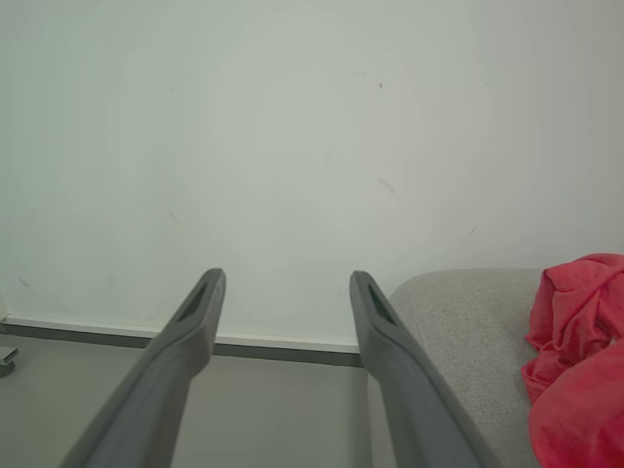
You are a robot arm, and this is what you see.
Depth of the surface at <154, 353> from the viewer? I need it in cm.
7.0 cm
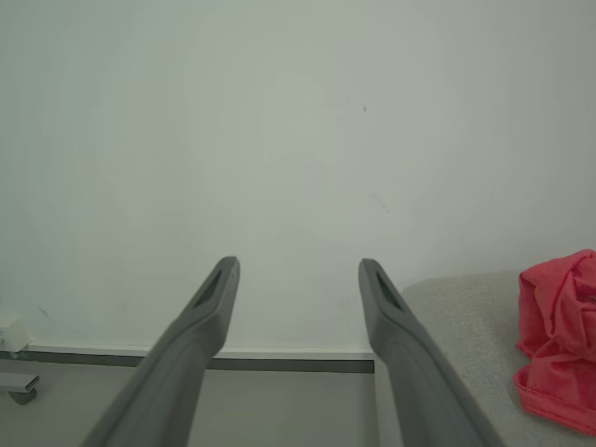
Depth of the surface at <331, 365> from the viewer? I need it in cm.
70.7 cm
